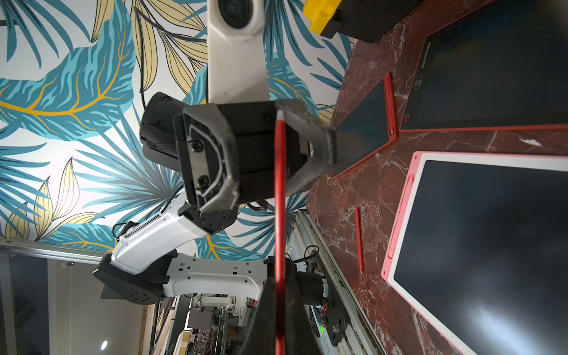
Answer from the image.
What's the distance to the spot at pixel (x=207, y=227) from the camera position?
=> It's about 28 cm away.
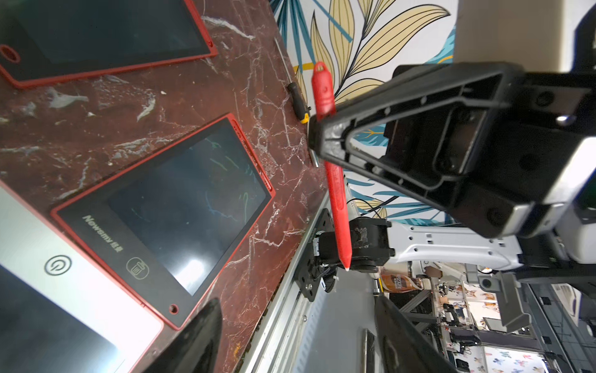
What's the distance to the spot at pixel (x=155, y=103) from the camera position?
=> It's about 23 cm away.
